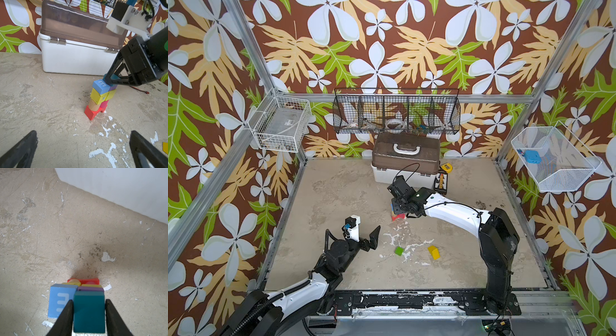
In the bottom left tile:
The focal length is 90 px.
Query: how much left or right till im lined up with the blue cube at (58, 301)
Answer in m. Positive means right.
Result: -0.031
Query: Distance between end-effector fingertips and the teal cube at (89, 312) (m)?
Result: 0.010
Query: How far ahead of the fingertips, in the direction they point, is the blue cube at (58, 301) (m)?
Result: 0.005
